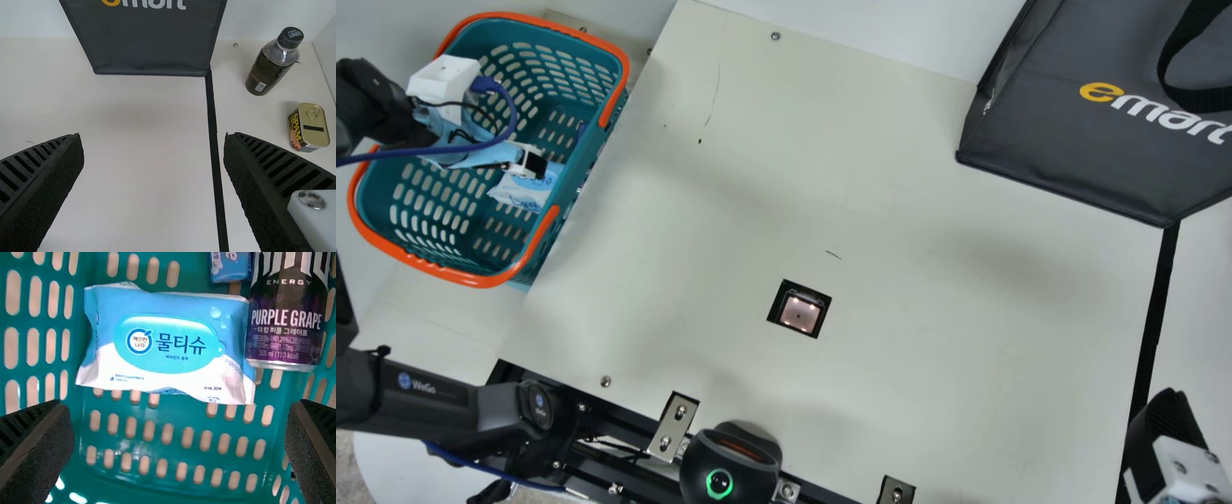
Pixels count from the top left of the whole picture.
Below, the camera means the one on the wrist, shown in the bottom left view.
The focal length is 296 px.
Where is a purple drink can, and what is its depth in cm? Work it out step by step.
Pixel: (289, 296)
Opposite edges: (251, 281), (327, 290)
Apparent size = √((327 − 251)² + (290 − 281)²) = 77 px
Physical size ≈ 5.3 cm
Depth = focal length × physical size / apparent size = 296 × 5.3 / 77 = 20.4 cm
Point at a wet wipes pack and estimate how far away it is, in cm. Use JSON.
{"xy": [166, 345], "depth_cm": 22.4}
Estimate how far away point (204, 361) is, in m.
0.23
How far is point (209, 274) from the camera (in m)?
0.24
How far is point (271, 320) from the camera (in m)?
0.21
